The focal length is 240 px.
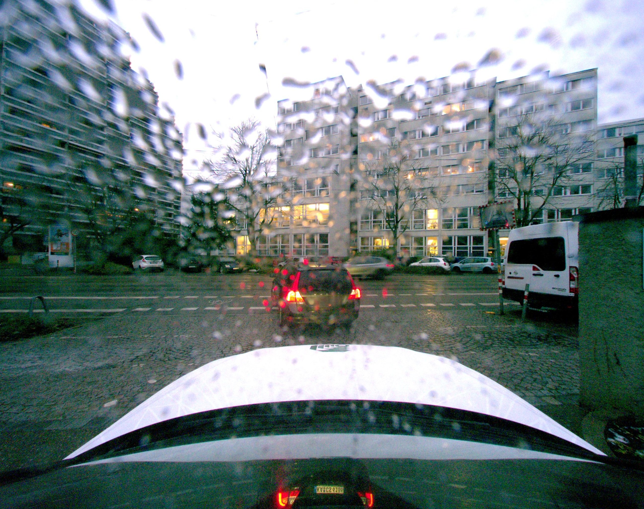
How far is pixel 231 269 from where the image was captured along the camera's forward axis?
19.7m

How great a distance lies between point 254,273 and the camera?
19321 mm

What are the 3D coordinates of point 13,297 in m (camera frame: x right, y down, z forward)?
(-11.47, 1.60, 8.84)

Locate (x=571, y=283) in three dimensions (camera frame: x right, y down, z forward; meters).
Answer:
(2.63, 0.33, 2.58)

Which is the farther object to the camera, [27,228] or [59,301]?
[27,228]

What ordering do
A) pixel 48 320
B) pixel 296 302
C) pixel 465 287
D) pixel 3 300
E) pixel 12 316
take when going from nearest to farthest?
pixel 296 302, pixel 48 320, pixel 12 316, pixel 3 300, pixel 465 287

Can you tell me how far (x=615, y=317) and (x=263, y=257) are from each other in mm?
29429

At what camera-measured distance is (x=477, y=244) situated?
109 ft

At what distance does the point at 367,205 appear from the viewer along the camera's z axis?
1370 inches

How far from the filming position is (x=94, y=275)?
18368mm

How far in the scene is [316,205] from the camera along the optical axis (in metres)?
30.3

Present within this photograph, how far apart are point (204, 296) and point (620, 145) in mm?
10734

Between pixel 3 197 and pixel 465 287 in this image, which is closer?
pixel 465 287

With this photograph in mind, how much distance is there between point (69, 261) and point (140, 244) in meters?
6.25

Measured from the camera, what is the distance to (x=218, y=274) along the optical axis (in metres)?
19.1

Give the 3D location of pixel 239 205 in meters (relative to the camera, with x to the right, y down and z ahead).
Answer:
(-12.54, -6.76, 34.68)

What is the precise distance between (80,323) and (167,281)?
8638mm

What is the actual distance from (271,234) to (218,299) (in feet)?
80.8

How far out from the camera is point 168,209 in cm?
6644

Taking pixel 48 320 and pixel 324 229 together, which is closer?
pixel 48 320

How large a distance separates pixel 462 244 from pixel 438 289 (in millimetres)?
28840

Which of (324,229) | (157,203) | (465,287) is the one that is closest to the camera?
(465,287)

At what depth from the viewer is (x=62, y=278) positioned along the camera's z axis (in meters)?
20.5
